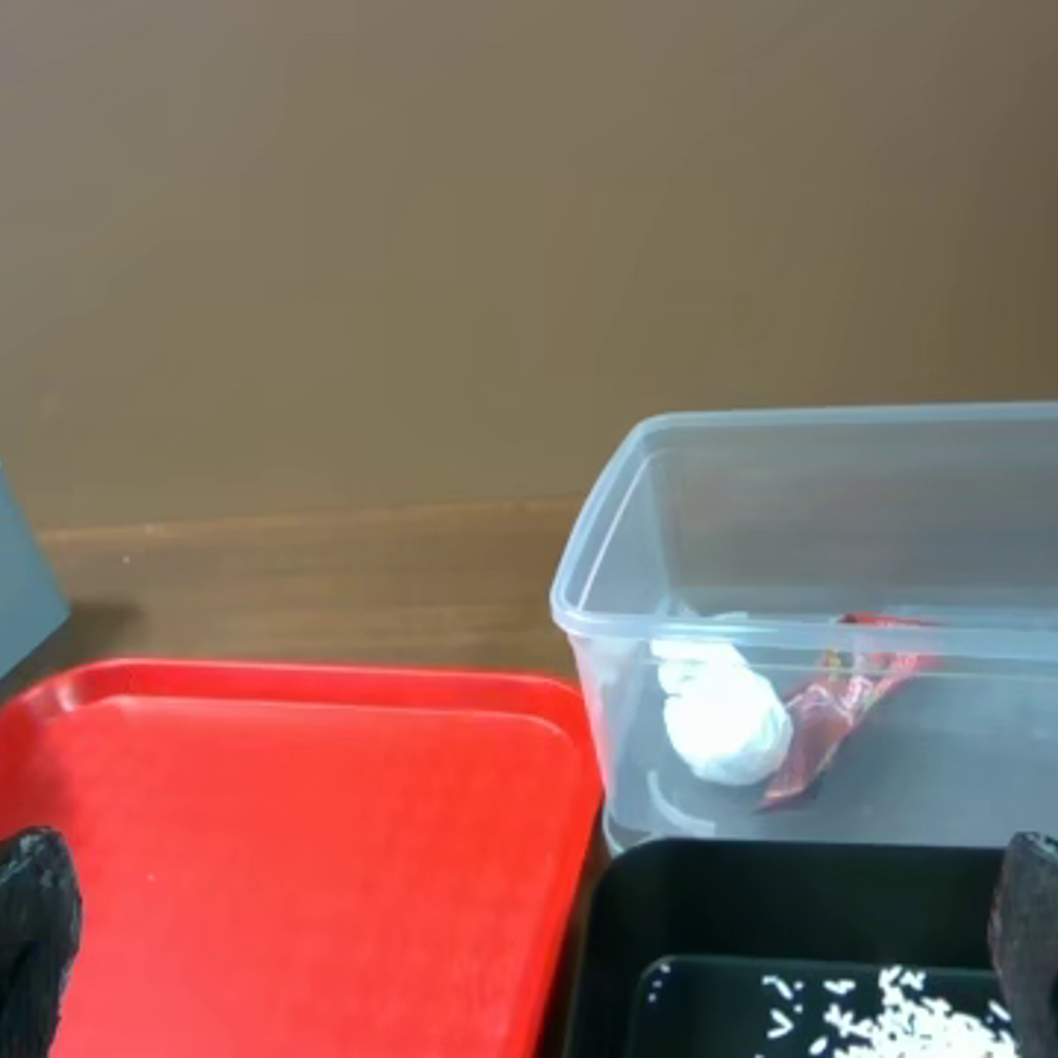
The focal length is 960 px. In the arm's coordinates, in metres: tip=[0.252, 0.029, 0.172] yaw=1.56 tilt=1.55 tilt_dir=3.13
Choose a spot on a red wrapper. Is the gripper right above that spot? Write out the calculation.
Red wrapper: pixel (827, 706)
Where the gripper would land: below the picture
Offset right in the picture ≈ 0.073 m
Offset up in the picture ≈ 0.163 m
Picture right, in the arm's axes = (cos(yaw), sin(yaw)) = (cos(1.56), sin(1.56)) = (0.011, 1.000)
Picture up, in the arm's axes = (-sin(yaw), cos(yaw)) = (-1.000, 0.011)
Move = offset right * picture right + offset up * picture up = 0.073 * (0.011, 1.000) + 0.163 * (-1.000, 0.011) = (-0.162, 0.075) m
Target = tip + move = (0.252, 0.029) + (-0.162, 0.075) = (0.090, 0.104) m
Distance to move = sqrt((-0.162)^2 + 0.075^2) = 0.179 m
Lined up (within 0.02 m)? 0.179 >= 0.02, so no
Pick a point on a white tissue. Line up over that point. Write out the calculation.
White tissue: pixel (724, 715)
Where the gripper would land: below the picture
Offset right in the picture ≈ 0.045 m
Offset up in the picture ≈ 0.173 m
Picture right, in the arm's axes = (cos(yaw), sin(yaw)) = (cos(1.56), sin(1.56)) = (0.011, 1.000)
Picture up, in the arm's axes = (-sin(yaw), cos(yaw)) = (-1.000, 0.011)
Move = offset right * picture right + offset up * picture up = 0.045 * (0.011, 1.000) + 0.173 * (-1.000, 0.011) = (-0.173, 0.047) m
Target = tip + move = (0.252, 0.029) + (-0.173, 0.047) = (0.079, 0.076) m
Distance to move = sqrt((-0.173)^2 + 0.047^2) = 0.179 m
Lined up before moving (within 0.02 m)? 0.179 >= 0.02, so no
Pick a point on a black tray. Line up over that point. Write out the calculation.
Black tray: pixel (715, 909)
Where the gripper would land: below the picture
Offset right in the picture ≈ 0.035 m
Offset up in the picture ≈ 0.145 m
Picture right, in the arm's axes = (cos(yaw), sin(yaw)) = (cos(1.56), sin(1.56)) = (0.011, 1.000)
Picture up, in the arm's axes = (-sin(yaw), cos(yaw)) = (-1.000, 0.011)
Move = offset right * picture right + offset up * picture up = 0.035 * (0.011, 1.000) + 0.145 * (-1.000, 0.011) = (-0.145, 0.037) m
Target = tip + move = (0.252, 0.029) + (-0.145, 0.037) = (0.107, 0.066) m
Distance to move = sqrt((-0.145)^2 + 0.037^2) = 0.150 m
Lined up before moving (within 0.02 m)? 0.150 >= 0.02, so no
